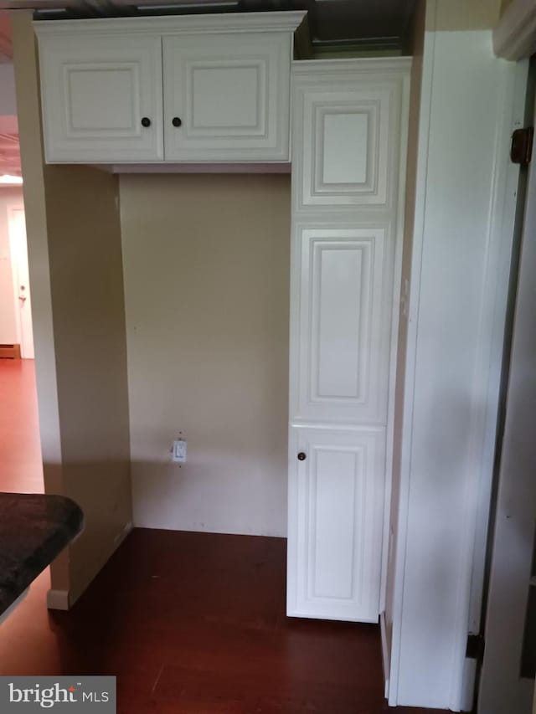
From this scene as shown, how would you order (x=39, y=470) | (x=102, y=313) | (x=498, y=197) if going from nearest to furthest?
(x=498, y=197) < (x=102, y=313) < (x=39, y=470)

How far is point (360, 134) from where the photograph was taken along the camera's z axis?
74.6 inches

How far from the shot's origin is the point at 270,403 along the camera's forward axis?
2.81 metres

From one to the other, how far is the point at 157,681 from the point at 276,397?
1372mm

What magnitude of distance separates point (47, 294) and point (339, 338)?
1.17 meters

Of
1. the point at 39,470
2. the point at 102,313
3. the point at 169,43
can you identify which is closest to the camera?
the point at 169,43

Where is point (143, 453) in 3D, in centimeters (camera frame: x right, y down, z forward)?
(-69, 53, 296)

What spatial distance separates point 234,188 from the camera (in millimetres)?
2643

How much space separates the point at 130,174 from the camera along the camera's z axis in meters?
2.68

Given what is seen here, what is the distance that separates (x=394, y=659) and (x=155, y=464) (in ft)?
5.27

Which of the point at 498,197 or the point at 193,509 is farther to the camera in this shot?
the point at 193,509

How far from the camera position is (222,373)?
2824mm

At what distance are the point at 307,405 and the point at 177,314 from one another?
3.41ft

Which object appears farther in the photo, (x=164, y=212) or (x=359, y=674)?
(x=164, y=212)

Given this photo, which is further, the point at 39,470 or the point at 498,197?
the point at 39,470

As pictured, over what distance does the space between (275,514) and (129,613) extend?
91 cm

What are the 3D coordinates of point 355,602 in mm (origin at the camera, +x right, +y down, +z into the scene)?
(362, 1014, 2209)

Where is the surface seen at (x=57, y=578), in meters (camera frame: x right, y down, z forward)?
(-0.92, 0.97, 2.33)

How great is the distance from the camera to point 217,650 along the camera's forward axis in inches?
82.6

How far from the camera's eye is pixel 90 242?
2422 millimetres

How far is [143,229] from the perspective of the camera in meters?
2.75

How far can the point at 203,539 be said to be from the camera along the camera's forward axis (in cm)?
291

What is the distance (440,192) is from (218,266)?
54.1 inches
